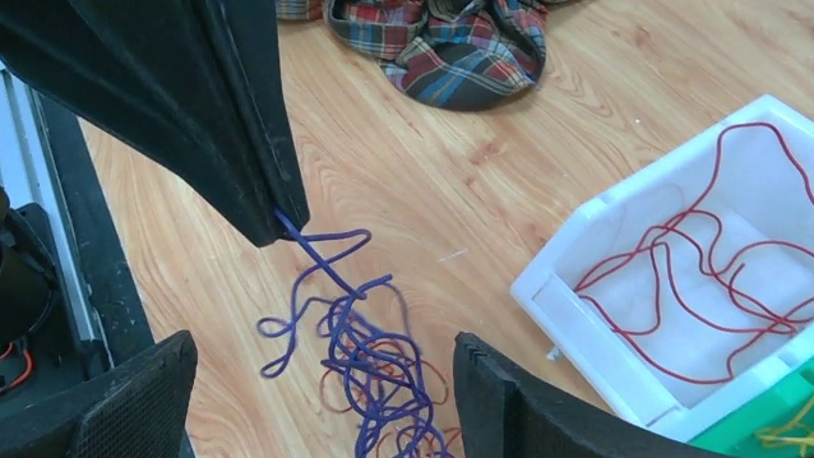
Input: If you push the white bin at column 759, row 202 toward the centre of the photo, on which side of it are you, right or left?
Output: right
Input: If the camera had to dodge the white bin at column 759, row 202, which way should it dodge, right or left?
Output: left
